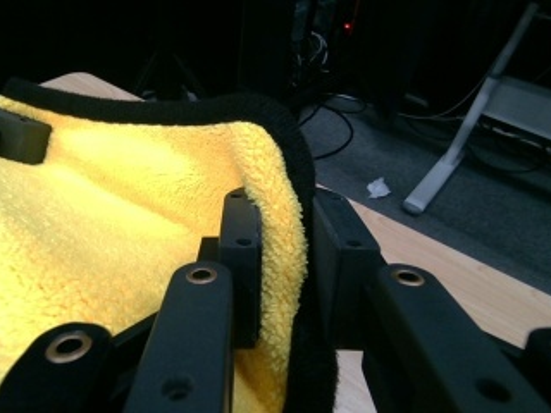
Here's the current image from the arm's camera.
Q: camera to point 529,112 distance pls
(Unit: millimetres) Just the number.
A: 1310
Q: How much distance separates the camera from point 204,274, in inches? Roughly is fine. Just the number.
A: 3
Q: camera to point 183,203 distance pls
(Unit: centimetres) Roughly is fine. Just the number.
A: 13
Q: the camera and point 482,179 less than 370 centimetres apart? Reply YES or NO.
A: YES
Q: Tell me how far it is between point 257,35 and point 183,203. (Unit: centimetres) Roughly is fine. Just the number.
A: 135
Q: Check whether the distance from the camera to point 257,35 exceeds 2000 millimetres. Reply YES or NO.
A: NO
